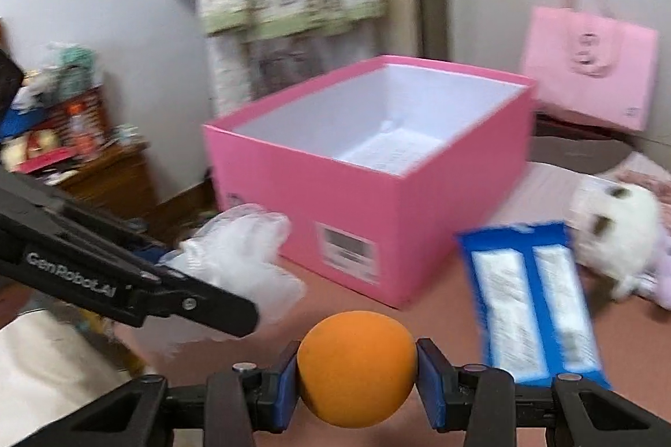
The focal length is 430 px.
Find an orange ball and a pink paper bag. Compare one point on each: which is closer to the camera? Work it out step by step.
Orange ball: at (357, 360), depth ≈ 11.7 cm
Pink paper bag: at (594, 66), depth ≈ 80.4 cm
Depths: 11.7 < 80.4
Closer to the camera: orange ball
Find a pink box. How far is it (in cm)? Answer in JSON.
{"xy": [382, 157], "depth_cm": 50.8}
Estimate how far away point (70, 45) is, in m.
1.056
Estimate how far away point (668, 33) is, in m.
0.730
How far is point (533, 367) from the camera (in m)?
0.235
